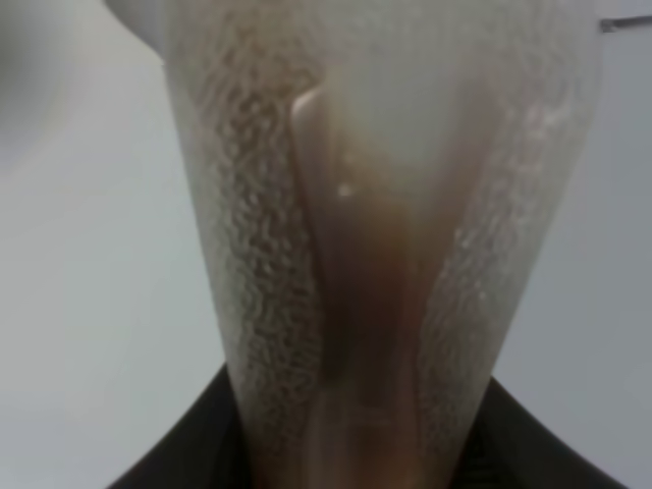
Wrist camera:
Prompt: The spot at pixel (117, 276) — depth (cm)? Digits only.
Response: 24.5

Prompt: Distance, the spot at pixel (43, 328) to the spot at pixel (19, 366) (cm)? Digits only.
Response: 1.5

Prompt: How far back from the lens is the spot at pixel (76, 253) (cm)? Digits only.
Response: 22.8

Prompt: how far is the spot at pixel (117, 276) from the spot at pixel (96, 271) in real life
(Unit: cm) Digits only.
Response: 1.1

